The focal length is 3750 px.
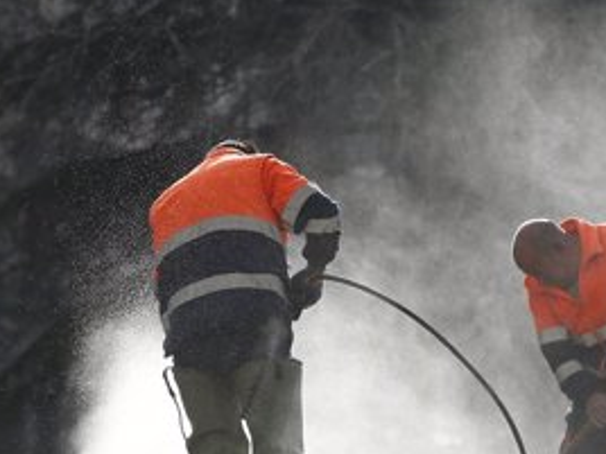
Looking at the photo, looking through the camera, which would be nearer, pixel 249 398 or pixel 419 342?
pixel 249 398

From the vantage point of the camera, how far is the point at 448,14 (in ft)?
88.8

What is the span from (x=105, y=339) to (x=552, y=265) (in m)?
13.8

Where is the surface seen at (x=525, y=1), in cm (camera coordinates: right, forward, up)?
(158, 2666, 161)

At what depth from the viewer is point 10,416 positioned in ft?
93.1

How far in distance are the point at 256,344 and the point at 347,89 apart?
15428 millimetres

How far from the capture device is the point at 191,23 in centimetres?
2792

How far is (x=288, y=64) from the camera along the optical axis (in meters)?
27.0

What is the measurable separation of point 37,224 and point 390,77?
306 cm

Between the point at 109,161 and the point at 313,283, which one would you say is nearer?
the point at 313,283

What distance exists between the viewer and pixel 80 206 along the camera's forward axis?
27.6 m

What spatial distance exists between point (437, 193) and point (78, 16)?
360 centimetres

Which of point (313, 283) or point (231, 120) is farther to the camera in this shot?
point (231, 120)

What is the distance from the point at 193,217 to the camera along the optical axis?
11.6 m

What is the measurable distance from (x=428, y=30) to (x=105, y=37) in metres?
2.54

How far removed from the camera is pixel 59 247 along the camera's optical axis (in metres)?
27.9

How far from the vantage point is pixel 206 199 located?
1163 centimetres

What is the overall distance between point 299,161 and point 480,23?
5.32ft

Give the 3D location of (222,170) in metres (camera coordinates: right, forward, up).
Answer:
(-0.25, 11.69, 0.18)

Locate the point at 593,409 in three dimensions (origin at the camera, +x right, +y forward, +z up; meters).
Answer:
(1.05, 13.60, -0.67)

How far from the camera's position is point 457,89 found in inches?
1049
